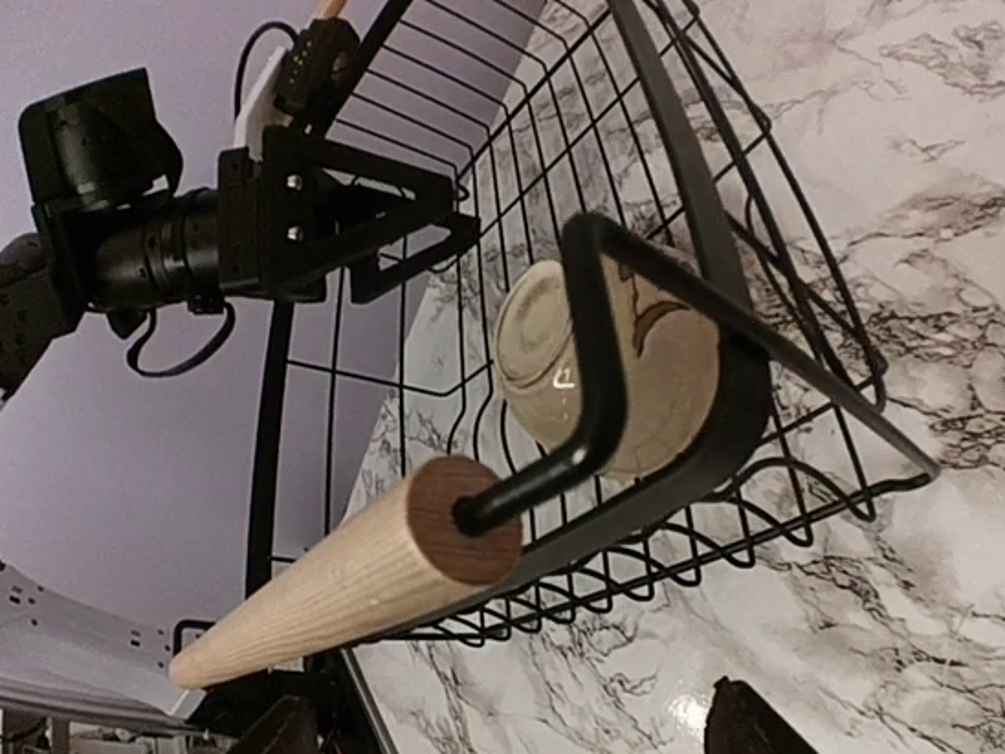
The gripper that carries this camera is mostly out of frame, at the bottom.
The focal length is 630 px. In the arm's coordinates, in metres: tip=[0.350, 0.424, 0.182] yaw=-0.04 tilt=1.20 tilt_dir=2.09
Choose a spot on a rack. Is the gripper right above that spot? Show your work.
Rack: at (628, 145)
Going straight down, the gripper lands at: (889, 672)
Offset right in the image ≈ -0.080 m
Offset up in the image ≈ 0.330 m
Image right, in the arm's axes = (cos(yaw), sin(yaw)) = (cos(-0.04), sin(-0.04)) = (0.999, -0.040)
Image up, in the arm's axes = (-sin(yaw), cos(yaw)) = (0.040, 0.999)
Move = offset right × image right + offset up × image up = -0.080 × (0.999, -0.040) + 0.330 × (0.040, 0.999) = (-0.067, 0.333) m
New position = tip + move = (0.350, 0.424) + (-0.067, 0.333) = (0.283, 0.757) m
Length of the move = √((-0.067)² + 0.333²) = 0.340 m
Lined up (within 0.02 m)? 0.340 ≥ 0.02, so no
